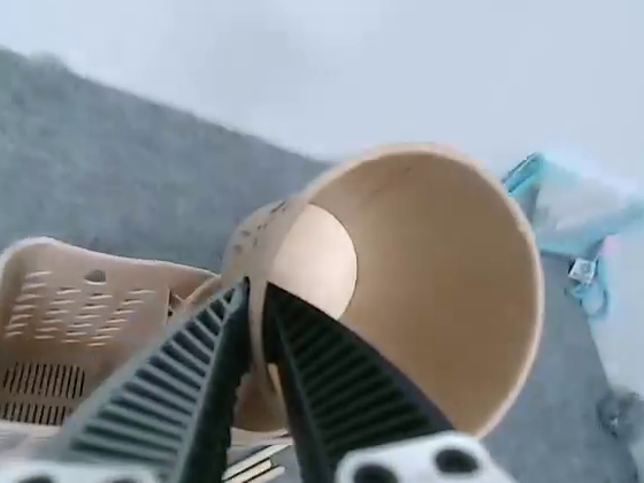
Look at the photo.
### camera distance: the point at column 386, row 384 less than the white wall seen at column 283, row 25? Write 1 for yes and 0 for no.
1

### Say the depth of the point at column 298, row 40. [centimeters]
47.6 centimeters

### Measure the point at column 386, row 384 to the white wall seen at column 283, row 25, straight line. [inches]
16.9 inches

